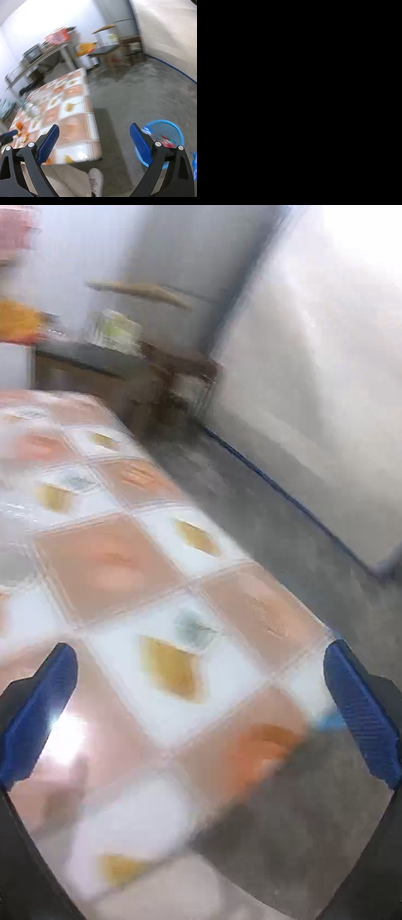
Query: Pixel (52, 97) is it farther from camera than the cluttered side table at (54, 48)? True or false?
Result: False
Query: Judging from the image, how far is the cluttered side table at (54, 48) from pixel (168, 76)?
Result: 136.9 centimetres
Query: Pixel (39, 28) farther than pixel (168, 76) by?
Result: 57.6 centimetres
